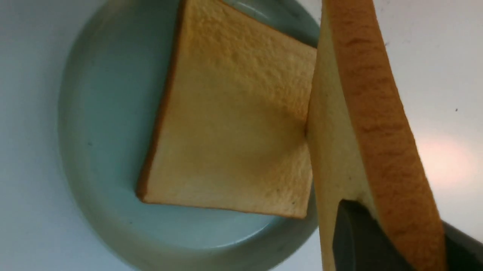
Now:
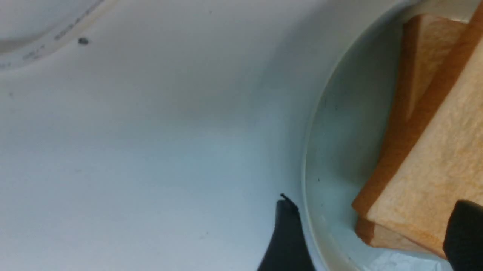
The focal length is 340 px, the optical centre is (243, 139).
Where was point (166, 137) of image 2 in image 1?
out of view
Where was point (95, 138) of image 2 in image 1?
out of view
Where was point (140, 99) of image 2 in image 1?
out of view
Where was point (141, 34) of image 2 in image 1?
out of view
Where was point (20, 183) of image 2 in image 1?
out of view
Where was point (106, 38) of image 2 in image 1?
out of view
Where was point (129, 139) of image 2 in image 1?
out of view
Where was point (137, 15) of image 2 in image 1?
out of view
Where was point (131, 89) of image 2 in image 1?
out of view
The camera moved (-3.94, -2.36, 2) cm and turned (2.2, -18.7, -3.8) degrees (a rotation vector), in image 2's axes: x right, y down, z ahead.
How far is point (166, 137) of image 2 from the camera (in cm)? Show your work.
Match in image 1: out of view, so can't triangulate
Estimated depth ≈ 15.4 cm
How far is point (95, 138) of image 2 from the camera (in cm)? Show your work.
Match in image 1: out of view, so can't triangulate
Estimated depth ≈ 14.9 cm
